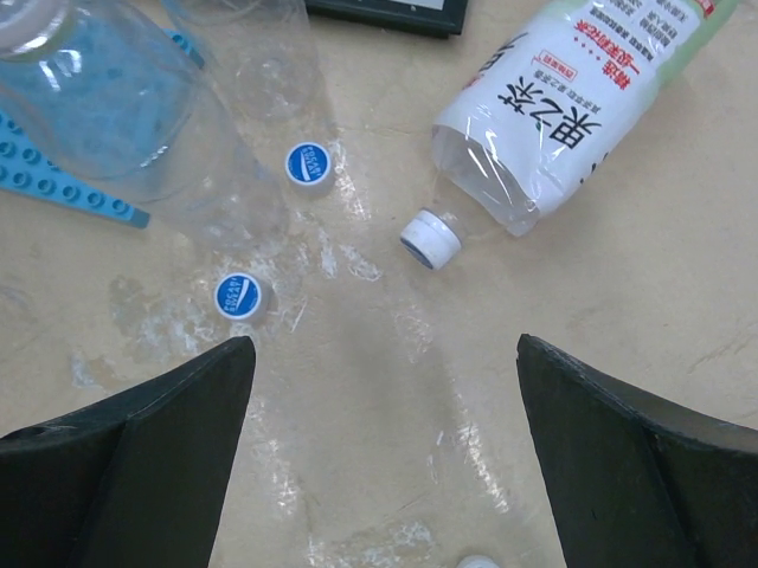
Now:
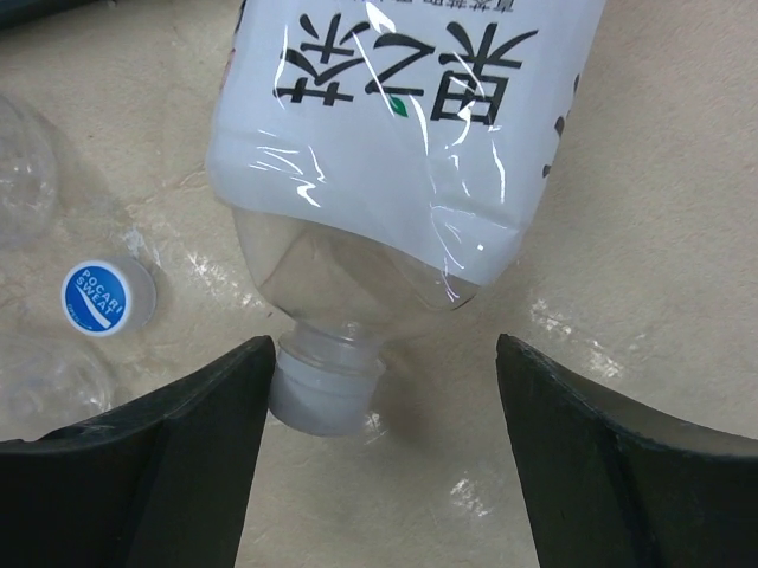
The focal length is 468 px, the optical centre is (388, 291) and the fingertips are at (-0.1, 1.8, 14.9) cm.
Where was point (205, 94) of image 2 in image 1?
[411, 93]
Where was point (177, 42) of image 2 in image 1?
[409, 64]
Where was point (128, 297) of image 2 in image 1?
[327, 170]
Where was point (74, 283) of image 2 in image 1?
[299, 150]
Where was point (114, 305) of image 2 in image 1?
[317, 171]
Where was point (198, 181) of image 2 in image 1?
[386, 133]
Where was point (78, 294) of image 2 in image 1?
[299, 156]
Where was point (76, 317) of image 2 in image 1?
[291, 167]
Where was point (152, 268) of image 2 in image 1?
[336, 166]
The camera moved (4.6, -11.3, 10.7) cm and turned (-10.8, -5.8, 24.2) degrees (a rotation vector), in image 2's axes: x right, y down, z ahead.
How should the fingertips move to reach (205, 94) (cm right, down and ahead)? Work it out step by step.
In image 1: (411, 93)
Lens distortion: small
With the camera's turn undone = (411, 93) rotated by (10.8, 5.8, -24.2) degrees = (350, -20)
Shift in x = 350 - 205 = 145 px
Pixels from centre = 350 - 388 = -38 px
Depth = (focal length · move right - pixels from centre · move ahead) / shift = (468 · 4.6 - (-38) · 10.7) / 145 = (2152.8 - (-406.6)) / 145 = 2559.4 / 145 = 17.7 cm
Right of the camera ≈ -7.0 cm
Down from the camera ≈ -7.6 cm
Offset = (right, down, depth) - fingertips = (-7.0, -7.6, 17.7) - (-0.1, 1.8, 14.9) = (-6.9, -9.4, 2.8) cm
Between the fingers? no
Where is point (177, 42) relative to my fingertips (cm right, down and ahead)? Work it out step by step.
In image 1: (409, 64)
Lens distortion: small
With the camera's turn undone = (409, 64) rotated by (10.8, 5.8, -24.2) degrees = (334, -52)
Shift in x = 334 - 177 = 157 px
Pixels from centre = 334 - 388 = -54 px
Depth = (focal length · move right - pixels from centre · move ahead) / shift = (468 · 4.6 - (-54) · 10.7) / 157 = (2152.8 - (-577.8)) / 157 = 2730.6 / 157 = 17.4 cm
Right of the camera ≈ -8.0 cm
Down from the camera ≈ -9.4 cm
Offset = (right, down, depth) - fingertips = (-8.0, -9.4, 17.4) - (-0.1, 1.8, 14.9) = (-7.9, -11.2, 2.5) cm
Between the fingers? no
